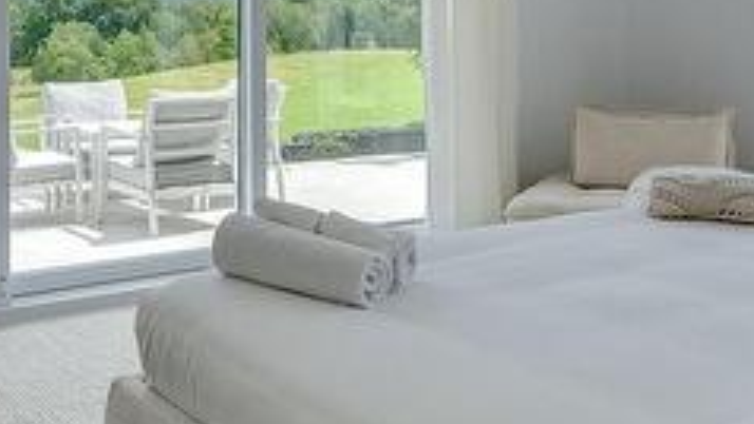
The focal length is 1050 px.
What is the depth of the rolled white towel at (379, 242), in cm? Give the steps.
Endpoints: (323, 212), (408, 281)
Physical size ≈ 21.1 cm
Apparent size = √((408 − 323)² + (281 − 212)²) = 109 px
Depth = focal length × physical size ÷ apparent size = 1050 × 21.1 ÷ 109 = 203.3 cm
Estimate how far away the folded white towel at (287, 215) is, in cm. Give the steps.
Endpoints: (254, 205), (319, 222)
Physical size ≈ 14.2 cm
Apparent size = √((319 − 254)² + (222 − 205)²) = 67 px
Depth = focal length × physical size ÷ apparent size = 1050 × 14.2 ÷ 67 = 222.5 cm
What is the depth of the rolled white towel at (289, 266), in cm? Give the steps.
Endpoints: (212, 238), (389, 286)
Physical size ≈ 34.7 cm
Apparent size = √((389 − 212)² + (286 − 238)²) = 183 px
Depth = focal length × physical size ÷ apparent size = 1050 × 34.7 ÷ 183 = 199.1 cm
